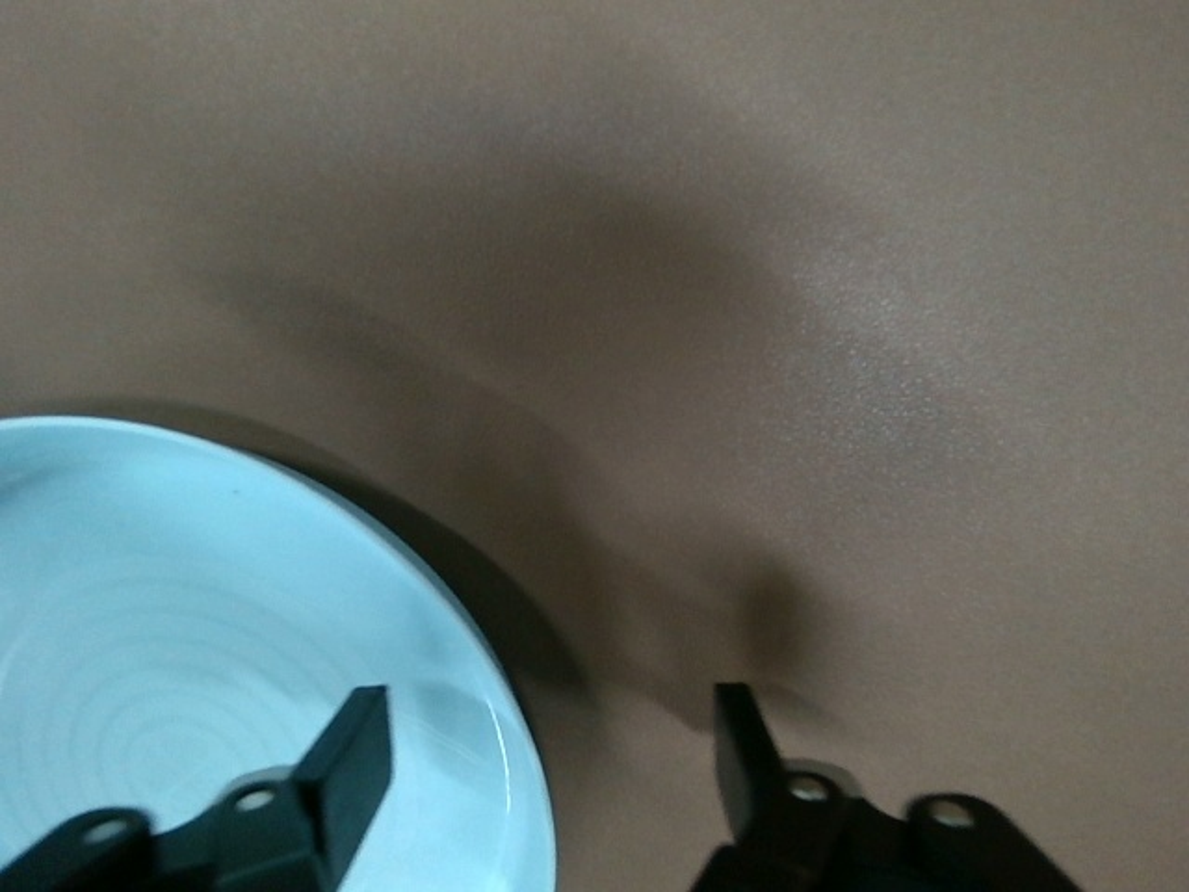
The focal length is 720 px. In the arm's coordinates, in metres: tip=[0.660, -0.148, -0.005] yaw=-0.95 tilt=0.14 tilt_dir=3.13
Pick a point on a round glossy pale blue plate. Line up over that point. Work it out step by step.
Round glossy pale blue plate: at (199, 603)
Where the gripper would land: (552, 706)
Offset right in the picture ≈ -0.080 m
Offset up in the picture ≈ 0.025 m
Picture right, in the arm's axes = (cos(yaw), sin(yaw)) = (cos(-0.95), sin(-0.95)) = (0.582, -0.813)
Picture up, in the arm's axes = (-sin(yaw), cos(yaw)) = (0.813, 0.582)
Move = offset right × picture right + offset up × picture up = -0.080 × (0.582, -0.813) + 0.025 × (0.813, 0.582) = (-0.026, 0.080) m
Goal = tip + move = (0.660, -0.148) + (-0.026, 0.080) = (0.634, -0.068) m
Length of the move = √((-0.026)² + 0.080²) = 0.084 m
Lined up already (within 0.02 m)? 0.084 ≥ 0.02, so no
